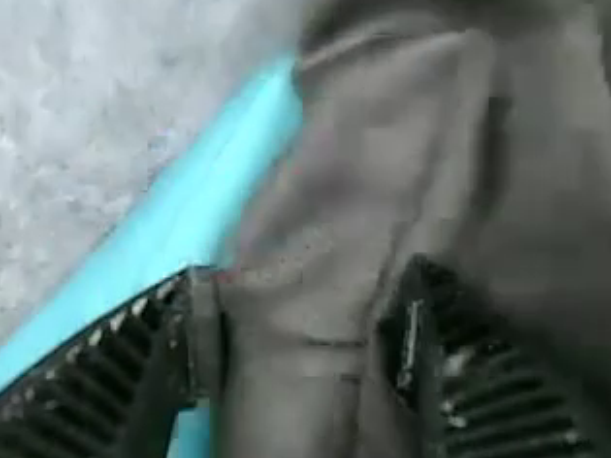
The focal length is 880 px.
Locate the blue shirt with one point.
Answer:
[177,239]

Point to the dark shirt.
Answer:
(582,82)

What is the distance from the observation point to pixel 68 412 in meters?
0.10

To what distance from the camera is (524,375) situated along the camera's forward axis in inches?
4.01

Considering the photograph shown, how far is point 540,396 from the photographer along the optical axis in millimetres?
99

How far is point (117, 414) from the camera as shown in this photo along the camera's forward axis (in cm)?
10.1

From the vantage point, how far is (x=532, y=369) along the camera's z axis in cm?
10.2
